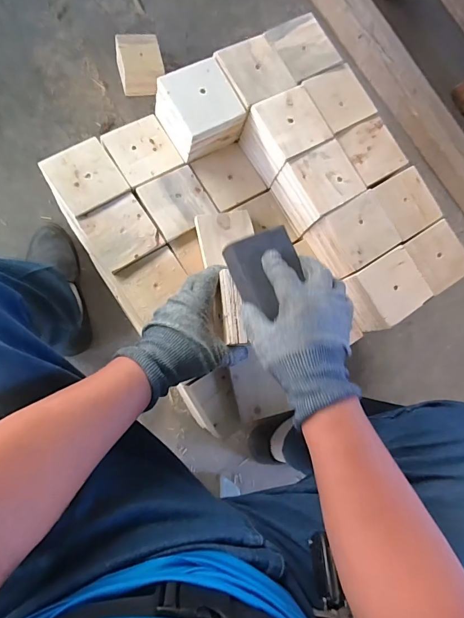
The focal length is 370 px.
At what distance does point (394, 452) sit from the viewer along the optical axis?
1.501 feet

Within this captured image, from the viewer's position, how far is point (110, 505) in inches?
13.47

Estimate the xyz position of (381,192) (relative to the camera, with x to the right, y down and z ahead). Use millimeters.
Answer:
(219, -170, 549)

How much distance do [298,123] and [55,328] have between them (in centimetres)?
46.7

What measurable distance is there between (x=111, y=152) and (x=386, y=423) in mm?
544

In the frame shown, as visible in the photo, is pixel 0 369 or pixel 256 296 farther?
pixel 256 296

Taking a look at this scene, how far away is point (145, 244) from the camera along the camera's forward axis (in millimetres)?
539

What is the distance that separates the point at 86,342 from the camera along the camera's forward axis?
0.76m

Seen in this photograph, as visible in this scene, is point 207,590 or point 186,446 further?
point 186,446

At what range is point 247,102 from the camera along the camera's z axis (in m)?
0.53

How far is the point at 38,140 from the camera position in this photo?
833 millimetres

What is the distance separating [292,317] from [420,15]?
47.06 inches

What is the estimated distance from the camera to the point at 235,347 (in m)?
0.46

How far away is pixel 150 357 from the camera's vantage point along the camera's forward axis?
0.39 m

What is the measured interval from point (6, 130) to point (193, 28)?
1.729 feet

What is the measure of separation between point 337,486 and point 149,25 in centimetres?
111.4

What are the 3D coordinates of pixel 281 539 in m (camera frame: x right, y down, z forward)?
(0.054, 0.249, 0.396)

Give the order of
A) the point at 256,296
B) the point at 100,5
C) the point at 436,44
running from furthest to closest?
the point at 436,44 > the point at 100,5 > the point at 256,296

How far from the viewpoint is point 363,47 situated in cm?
100.6

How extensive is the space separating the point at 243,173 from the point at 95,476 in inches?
18.57

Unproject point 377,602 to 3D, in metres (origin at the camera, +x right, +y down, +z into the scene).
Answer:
(0.115, 0.232, 0.286)

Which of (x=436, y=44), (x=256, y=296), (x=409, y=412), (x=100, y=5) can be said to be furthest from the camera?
(x=436, y=44)

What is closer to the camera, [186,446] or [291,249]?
[291,249]
